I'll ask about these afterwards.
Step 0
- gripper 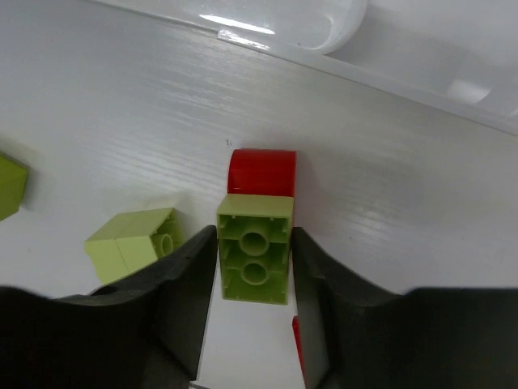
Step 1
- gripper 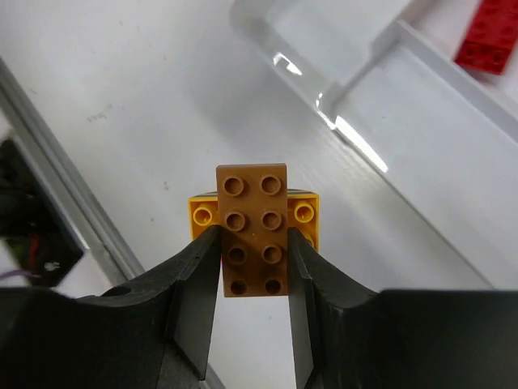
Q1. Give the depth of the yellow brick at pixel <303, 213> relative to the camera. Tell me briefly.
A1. The yellow brick at pixel <303, 213> sits about 150 millimeters away.

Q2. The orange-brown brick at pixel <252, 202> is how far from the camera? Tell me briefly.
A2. About 141 millimeters.

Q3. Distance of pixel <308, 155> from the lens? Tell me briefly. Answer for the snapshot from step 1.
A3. I'd say 274 millimeters.

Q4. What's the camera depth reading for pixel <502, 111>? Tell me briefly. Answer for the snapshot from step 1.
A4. That's 205 millimeters.

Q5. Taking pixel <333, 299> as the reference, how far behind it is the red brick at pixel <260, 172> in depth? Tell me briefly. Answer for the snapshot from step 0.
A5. The red brick at pixel <260, 172> is farther by 79 millimeters.

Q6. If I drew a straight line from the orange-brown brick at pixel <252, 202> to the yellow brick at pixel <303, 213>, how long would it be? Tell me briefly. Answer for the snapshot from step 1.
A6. Looks like 26 millimeters.

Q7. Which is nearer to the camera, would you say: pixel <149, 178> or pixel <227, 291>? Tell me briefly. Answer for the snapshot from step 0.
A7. That would be pixel <227, 291>.

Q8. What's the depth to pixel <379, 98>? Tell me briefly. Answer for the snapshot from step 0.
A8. Estimated at 145 millimeters.

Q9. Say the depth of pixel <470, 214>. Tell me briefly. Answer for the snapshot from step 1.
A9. Estimated at 228 millimeters.

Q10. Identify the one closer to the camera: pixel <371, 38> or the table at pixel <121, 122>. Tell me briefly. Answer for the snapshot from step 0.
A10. pixel <371, 38>

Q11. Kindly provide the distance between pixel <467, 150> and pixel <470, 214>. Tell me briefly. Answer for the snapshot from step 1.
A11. approx 46 millimeters

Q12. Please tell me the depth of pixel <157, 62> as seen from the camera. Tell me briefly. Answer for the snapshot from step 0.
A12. 151 millimeters or so.

